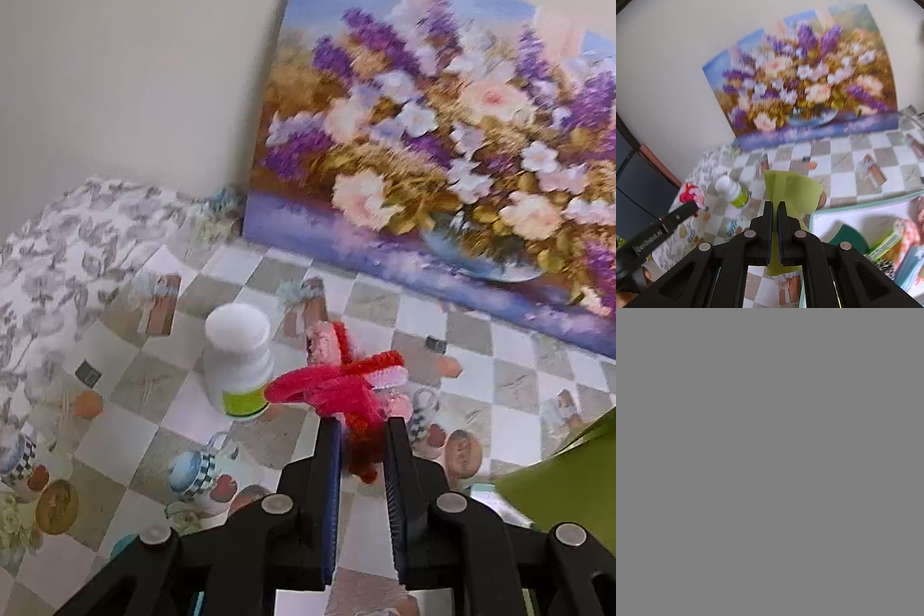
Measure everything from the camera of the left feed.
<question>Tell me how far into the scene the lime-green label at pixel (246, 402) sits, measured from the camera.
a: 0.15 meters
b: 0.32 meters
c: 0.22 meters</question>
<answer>b: 0.32 meters</answer>
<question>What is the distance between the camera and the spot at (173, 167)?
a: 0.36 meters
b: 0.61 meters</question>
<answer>b: 0.61 meters</answer>
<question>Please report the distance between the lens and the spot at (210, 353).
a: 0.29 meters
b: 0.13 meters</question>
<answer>a: 0.29 meters</answer>
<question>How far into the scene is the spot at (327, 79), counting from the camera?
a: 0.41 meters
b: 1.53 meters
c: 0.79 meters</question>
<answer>a: 0.41 meters</answer>
